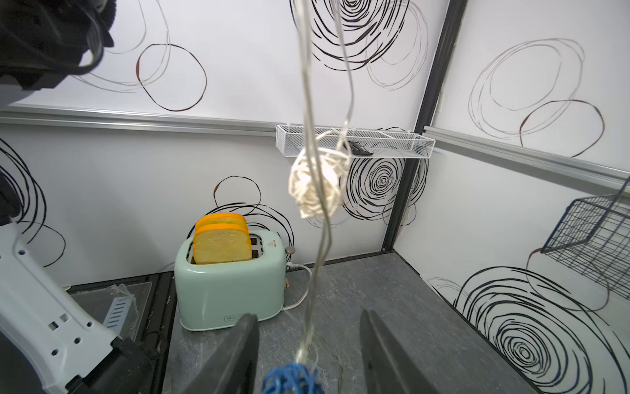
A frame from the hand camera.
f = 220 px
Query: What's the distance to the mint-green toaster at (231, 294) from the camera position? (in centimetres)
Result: 44.5
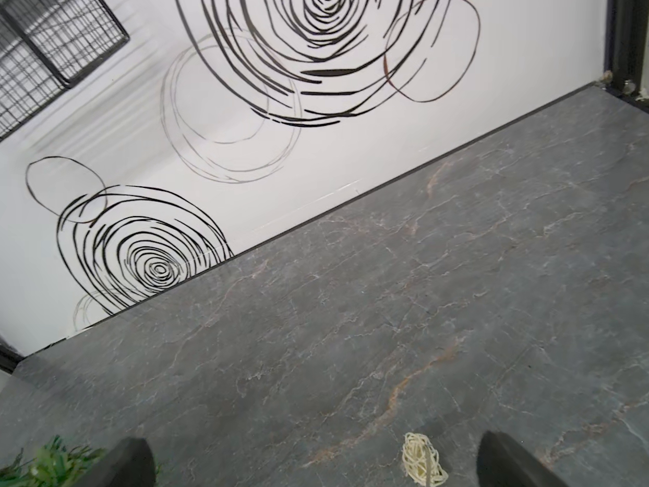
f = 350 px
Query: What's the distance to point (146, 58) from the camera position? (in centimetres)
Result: 44.8
